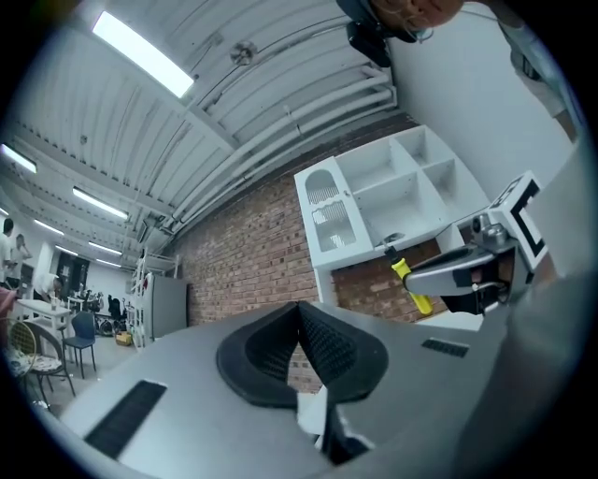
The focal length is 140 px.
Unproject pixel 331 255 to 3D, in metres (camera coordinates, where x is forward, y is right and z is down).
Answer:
(0.673, 0.155, 0.093)

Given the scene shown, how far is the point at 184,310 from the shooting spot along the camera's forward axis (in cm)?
153.3

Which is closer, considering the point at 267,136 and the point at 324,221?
the point at 324,221

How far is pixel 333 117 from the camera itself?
1.059 metres

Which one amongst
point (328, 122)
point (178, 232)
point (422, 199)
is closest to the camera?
point (422, 199)

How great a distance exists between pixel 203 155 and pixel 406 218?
230.5 cm

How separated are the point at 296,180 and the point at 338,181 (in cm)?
30.7

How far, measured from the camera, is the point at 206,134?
3.735 ft

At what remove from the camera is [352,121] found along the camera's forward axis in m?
1.132

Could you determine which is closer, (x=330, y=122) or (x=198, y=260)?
(x=330, y=122)

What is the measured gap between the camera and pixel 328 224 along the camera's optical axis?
2.431 ft

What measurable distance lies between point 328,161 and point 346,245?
1.896 ft

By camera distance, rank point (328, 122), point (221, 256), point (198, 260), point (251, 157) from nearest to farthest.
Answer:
point (328, 122) < point (251, 157) < point (221, 256) < point (198, 260)

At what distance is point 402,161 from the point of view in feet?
2.328

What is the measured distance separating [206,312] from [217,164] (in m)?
1.964

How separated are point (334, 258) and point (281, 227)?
74.1cm

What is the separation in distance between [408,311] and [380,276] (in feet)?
0.918

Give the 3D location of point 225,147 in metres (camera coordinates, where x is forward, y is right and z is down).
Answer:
(1.346, -0.846, -1.029)

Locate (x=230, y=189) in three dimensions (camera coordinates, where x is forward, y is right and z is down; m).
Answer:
(1.691, -0.909, -0.626)

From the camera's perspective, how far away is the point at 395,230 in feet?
2.564

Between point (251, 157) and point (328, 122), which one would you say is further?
point (251, 157)

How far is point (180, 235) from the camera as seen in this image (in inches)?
98.50

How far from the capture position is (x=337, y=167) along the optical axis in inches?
31.70
